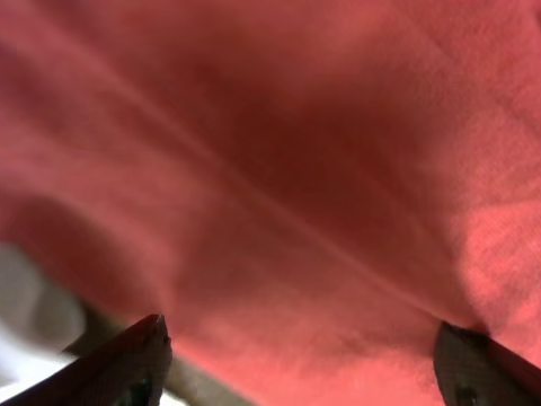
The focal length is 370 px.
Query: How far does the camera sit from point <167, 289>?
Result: I'd estimate 10.2 cm.
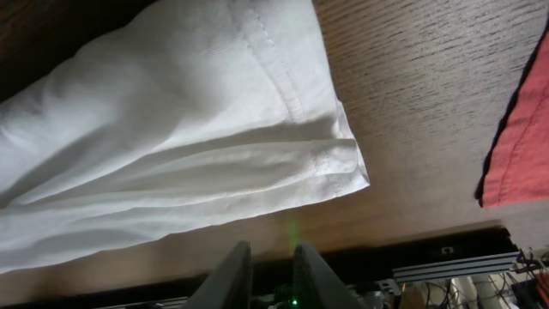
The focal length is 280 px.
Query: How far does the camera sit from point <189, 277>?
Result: I'd estimate 34.6 cm.
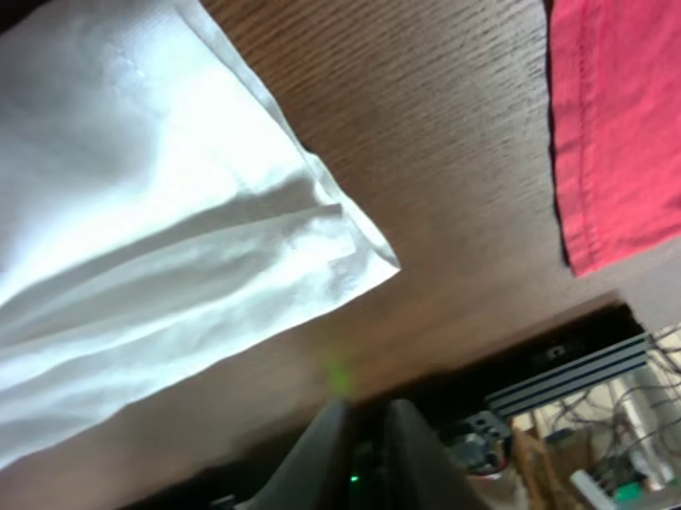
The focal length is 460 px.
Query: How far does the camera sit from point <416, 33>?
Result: I'd estimate 12.5 cm.
